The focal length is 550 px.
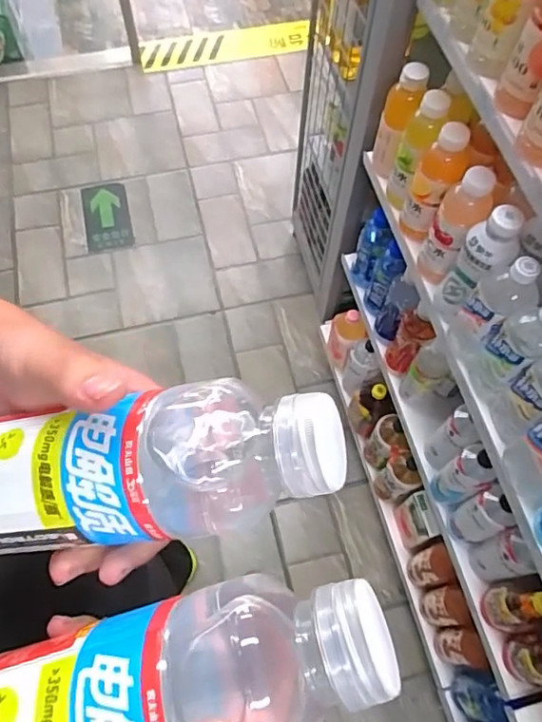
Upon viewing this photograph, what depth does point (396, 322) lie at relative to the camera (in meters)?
1.085

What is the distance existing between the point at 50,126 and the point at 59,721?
7.059 ft

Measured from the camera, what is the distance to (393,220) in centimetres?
93.9

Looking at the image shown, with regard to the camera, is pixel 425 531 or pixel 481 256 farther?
pixel 425 531

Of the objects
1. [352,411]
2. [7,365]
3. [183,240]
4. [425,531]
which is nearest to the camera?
[7,365]

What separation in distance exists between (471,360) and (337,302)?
834mm

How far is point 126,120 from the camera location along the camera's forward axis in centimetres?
204.7

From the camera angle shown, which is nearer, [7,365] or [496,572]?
[7,365]

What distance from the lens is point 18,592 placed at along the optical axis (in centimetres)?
27.5

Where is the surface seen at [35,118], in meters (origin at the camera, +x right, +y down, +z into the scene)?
(-0.860, -0.888, 1.992)

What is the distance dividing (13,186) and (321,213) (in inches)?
45.73

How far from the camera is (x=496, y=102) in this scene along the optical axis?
0.648 m

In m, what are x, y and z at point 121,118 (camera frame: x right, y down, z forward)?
(-0.561, -0.910, 2.041)

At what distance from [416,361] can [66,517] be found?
0.853 metres

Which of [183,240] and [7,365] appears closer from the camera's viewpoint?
[7,365]

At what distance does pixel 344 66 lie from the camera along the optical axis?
3.682ft

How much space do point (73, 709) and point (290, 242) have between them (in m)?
1.748

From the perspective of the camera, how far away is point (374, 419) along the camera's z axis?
50.54 inches

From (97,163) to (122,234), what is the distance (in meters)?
0.317

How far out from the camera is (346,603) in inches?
7.54

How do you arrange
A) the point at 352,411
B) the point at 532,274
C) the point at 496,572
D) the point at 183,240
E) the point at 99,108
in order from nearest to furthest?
the point at 532,274, the point at 496,572, the point at 352,411, the point at 183,240, the point at 99,108

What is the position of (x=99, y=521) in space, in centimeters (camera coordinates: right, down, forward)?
(-6.9, 6.4, 21.8)

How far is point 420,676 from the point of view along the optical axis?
1.260 m
